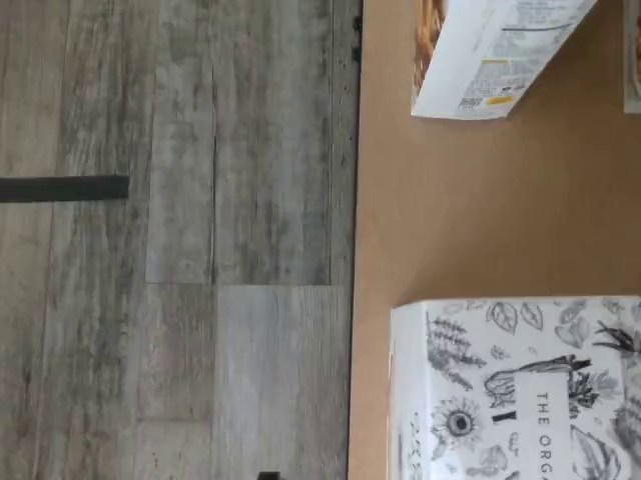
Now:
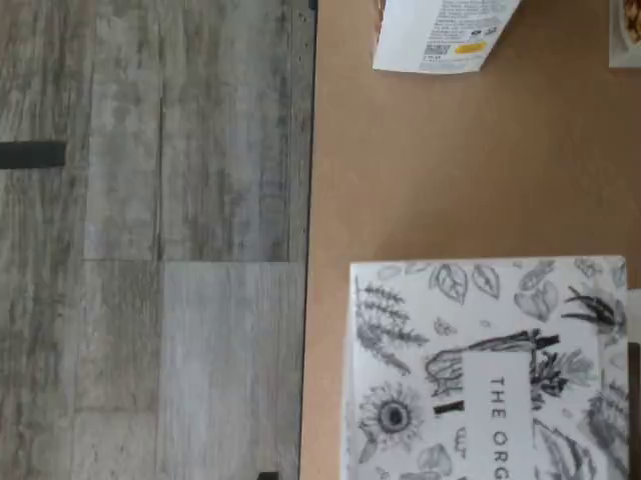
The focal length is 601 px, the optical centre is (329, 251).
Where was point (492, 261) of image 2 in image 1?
[535, 300]
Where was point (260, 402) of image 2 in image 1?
[305, 414]
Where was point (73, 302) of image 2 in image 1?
[136, 321]
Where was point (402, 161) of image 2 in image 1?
[437, 197]
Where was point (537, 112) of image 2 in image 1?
[559, 153]
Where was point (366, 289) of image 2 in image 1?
[435, 321]
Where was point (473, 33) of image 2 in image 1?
[504, 89]
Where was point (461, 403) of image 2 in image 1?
[513, 413]
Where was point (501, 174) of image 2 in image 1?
[527, 209]
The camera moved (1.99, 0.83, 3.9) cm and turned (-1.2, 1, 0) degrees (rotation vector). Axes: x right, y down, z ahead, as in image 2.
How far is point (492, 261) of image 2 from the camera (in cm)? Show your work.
In image 1: (535, 300)
Lens distortion: small
With the camera's turn undone = (535, 300) rotated by (1.2, -1, 0) degrees = (523, 287)
Parallax in x = 523 − 492 = 31 px
Pixels from centre = 523 − 329 = 194 px
Depth = (focal length × move right − pixels from centre × move ahead) / parallax = (601 × 1.99 − 194 × 3.9) / 31 = (1195.99 − 756.6) / 31 = 439.39 / 31 = 14.2 cm
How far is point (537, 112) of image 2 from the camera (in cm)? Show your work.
In image 1: (559, 153)
Lens distortion: small
With the camera's turn undone = (559, 153) rotated by (1.2, -1, 0) degrees = (548, 141)
Parallax in y = 141 − 112 = 29 px
Pixels from centre = 141 − 251 = -110 px
Depth = (focal length × move down − pixels from centre × move ahead) / parallax = (601 × 0.83 − (-110) × 3.9) / 29 = (498.83 − (-429)) / 29 = 927.83 / 29 = 32.0 cm
